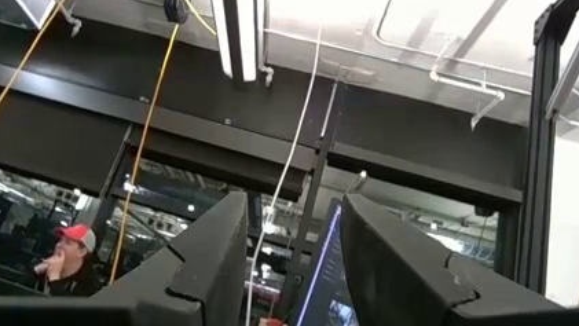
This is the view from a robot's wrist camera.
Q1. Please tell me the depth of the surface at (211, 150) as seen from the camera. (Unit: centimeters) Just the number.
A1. 308.0

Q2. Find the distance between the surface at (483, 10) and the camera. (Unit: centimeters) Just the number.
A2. 237.0

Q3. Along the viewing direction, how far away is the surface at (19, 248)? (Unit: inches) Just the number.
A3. 109.9

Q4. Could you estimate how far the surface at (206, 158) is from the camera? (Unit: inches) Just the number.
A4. 120.3

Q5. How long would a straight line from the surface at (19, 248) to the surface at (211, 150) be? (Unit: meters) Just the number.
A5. 1.398

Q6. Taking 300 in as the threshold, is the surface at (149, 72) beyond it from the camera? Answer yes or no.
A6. no

